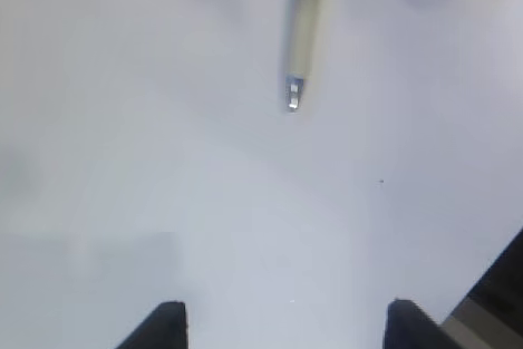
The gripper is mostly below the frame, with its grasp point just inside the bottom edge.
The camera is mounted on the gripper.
To aim the arm at the pen, jog it 8 mm to the right and 38 mm up.
The approach depth from the fingertips to the pen is about 163 mm.
